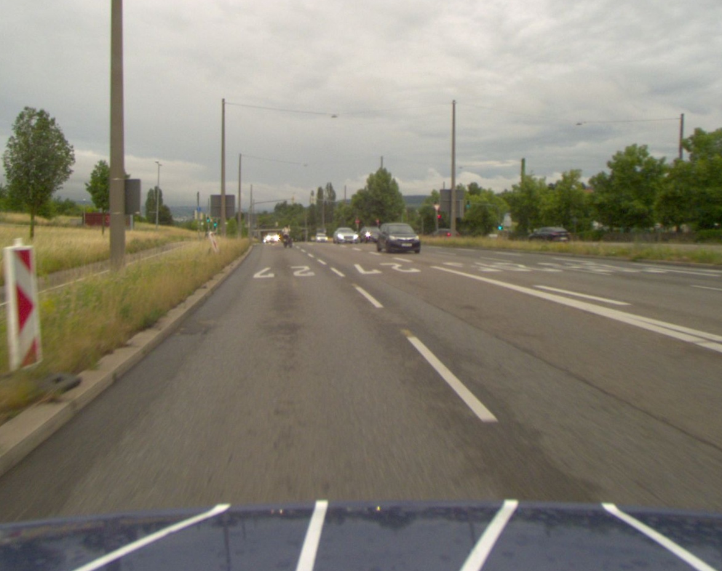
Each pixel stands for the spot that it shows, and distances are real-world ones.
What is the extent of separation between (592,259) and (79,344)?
83.4 feet

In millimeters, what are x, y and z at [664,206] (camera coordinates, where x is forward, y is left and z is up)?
(50362, -26279, 7074)

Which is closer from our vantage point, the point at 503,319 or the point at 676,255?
the point at 503,319

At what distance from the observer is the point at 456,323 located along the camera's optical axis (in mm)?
9138

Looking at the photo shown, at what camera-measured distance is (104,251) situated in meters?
26.5

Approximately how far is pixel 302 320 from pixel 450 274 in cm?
927

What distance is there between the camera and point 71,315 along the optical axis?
23.1 feet

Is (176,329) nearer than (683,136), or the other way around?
(176,329)

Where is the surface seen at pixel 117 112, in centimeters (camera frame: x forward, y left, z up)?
(1318, 610, 429)

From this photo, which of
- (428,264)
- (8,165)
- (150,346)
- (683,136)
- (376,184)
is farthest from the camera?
(376,184)

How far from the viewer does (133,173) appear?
134 ft

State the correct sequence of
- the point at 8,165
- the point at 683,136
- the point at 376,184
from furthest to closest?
the point at 376,184
the point at 683,136
the point at 8,165

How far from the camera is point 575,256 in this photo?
93.9 ft

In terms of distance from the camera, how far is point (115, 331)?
22.2ft

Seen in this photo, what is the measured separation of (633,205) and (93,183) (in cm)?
4853

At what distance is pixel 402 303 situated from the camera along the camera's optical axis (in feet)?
37.1

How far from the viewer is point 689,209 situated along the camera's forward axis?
48.0 metres

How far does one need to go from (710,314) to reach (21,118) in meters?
30.0

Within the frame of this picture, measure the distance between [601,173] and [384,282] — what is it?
166 ft

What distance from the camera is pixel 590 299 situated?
1217 cm

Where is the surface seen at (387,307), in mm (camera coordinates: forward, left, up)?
(10878, -473, -385)

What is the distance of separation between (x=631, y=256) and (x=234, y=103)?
30.4 metres

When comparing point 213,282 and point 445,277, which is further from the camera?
point 445,277
